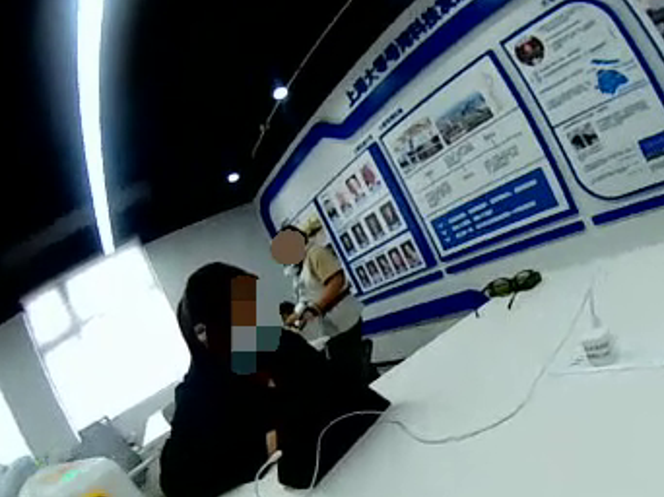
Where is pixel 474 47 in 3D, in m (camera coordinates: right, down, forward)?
(0.780, -1.270, 2.169)

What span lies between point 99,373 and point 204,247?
1.91 meters

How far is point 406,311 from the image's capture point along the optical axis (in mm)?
3585

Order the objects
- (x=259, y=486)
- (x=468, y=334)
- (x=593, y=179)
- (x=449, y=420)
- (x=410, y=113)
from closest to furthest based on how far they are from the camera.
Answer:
(x=449, y=420)
(x=259, y=486)
(x=468, y=334)
(x=593, y=179)
(x=410, y=113)

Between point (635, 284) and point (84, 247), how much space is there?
16.187 feet

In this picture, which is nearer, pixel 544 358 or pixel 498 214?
pixel 544 358

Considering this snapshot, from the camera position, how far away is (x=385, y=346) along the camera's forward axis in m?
4.07

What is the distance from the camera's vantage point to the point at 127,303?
422.1 cm

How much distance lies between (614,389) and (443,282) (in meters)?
2.81

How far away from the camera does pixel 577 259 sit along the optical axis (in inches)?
82.48

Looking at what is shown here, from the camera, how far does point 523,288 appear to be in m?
0.98

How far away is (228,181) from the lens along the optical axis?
4.75 metres

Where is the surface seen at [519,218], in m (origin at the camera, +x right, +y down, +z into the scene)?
(1.139, -0.228, 2.349)

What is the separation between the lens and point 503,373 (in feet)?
1.71

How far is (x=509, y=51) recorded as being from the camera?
6.564ft

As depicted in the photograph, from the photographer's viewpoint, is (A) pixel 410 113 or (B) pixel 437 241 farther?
(B) pixel 437 241

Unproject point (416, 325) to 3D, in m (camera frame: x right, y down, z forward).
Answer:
(0.751, 0.678, 3.532)

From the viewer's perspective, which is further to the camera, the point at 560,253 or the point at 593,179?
the point at 560,253

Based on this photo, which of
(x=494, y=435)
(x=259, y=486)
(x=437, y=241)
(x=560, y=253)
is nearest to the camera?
(x=494, y=435)

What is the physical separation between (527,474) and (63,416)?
15.418 feet

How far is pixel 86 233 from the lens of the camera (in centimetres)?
411.3

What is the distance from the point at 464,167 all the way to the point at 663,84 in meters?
1.39

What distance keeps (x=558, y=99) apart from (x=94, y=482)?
235.9 centimetres
